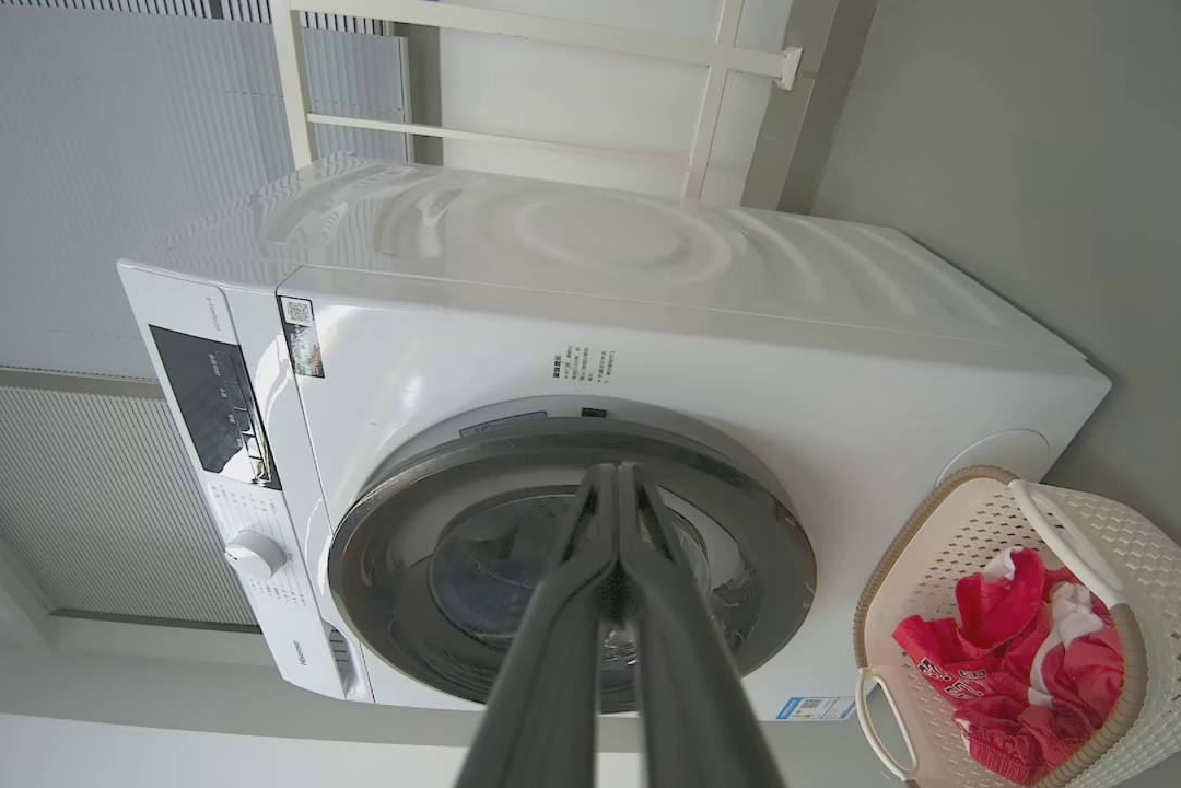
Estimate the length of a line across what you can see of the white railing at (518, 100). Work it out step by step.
Actual size ≈ 87.6 cm
Endpoints: (284, 100), (721, 100)
Size in pixels = 721 − 284 = 437 px
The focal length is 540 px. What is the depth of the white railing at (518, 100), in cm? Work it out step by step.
Distance from the camera = focal length × actual size / size in pixels = 540 × 87.6 / 437 = 108.2 cm
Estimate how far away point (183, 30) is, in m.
1.057
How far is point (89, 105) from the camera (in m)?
1.125
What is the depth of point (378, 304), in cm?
40.0
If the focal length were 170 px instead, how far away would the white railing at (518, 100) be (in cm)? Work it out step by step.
Distance from the camera = focal length × actual size / size in pixels = 170 × 87.6 / 437 = 34.1 cm
